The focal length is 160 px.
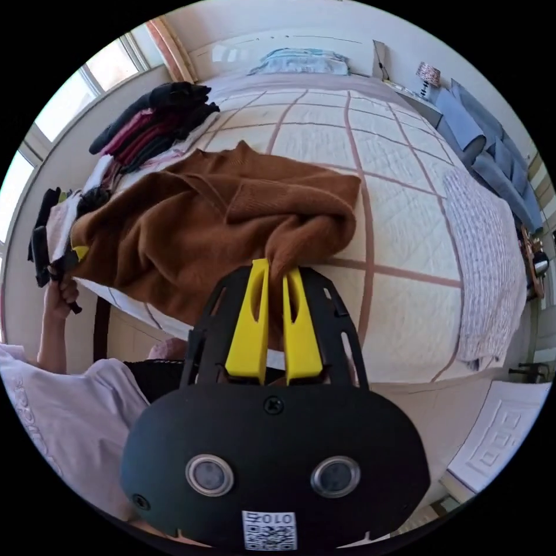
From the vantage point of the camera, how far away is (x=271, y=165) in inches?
10.41

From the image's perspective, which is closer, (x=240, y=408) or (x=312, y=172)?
(x=240, y=408)

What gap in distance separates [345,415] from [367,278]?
0.197m

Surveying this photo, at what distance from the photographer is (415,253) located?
19.9 cm

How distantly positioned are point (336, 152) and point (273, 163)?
5.68 inches

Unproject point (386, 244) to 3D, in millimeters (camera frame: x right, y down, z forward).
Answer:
(162, -50, 210)

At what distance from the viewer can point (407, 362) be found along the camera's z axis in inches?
7.00

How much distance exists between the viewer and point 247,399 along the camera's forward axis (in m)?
0.045

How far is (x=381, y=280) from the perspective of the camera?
0.657ft

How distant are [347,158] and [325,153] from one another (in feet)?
0.156

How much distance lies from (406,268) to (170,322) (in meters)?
0.405

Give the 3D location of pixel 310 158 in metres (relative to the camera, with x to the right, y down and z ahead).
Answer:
(0.066, -0.243, 0.278)

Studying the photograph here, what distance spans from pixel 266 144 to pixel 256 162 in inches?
3.76

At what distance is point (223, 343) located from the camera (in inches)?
2.64

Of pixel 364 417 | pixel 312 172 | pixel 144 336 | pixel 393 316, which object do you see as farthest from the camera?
pixel 144 336

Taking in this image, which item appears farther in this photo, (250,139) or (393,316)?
(250,139)

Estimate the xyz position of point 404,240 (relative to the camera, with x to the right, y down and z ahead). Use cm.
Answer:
(19.8, -6.0, 20.8)

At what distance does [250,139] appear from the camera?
0.323 metres

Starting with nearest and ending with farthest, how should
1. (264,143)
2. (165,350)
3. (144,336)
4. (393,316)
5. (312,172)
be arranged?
(393,316), (312,172), (264,143), (165,350), (144,336)

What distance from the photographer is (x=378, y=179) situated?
0.810 ft

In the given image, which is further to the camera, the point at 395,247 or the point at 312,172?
the point at 312,172

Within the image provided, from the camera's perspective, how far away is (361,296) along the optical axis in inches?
7.89

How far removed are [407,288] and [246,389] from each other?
24.2 centimetres
